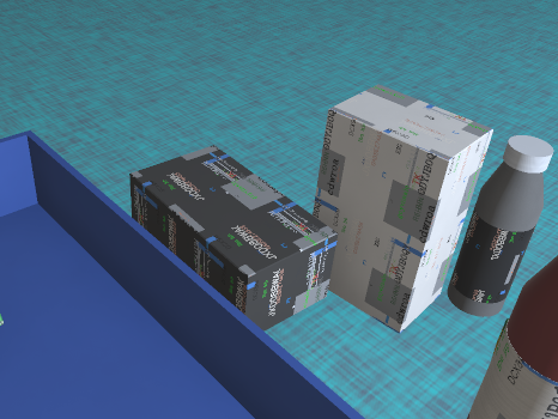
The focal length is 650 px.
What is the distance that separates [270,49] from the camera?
946 millimetres

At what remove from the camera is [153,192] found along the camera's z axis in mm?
509

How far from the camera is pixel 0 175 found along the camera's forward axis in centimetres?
54.7

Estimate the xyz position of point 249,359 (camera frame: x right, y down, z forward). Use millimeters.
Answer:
(-18, 93, 398)

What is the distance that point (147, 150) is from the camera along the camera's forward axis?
68.8cm

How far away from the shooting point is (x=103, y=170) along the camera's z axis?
64.8 cm

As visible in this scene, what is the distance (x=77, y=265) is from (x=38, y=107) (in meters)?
0.300

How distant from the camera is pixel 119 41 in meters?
0.927

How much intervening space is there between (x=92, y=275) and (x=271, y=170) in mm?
235

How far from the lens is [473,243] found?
498 millimetres

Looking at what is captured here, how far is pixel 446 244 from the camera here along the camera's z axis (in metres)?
0.488

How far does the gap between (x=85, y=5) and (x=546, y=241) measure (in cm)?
79.0

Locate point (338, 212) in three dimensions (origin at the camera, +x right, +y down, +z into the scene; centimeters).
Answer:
(4.4, 0.2, 49.0)

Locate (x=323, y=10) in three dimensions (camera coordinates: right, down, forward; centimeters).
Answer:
(7.6, -33.8, 110.9)

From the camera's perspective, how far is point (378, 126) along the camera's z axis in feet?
1.444
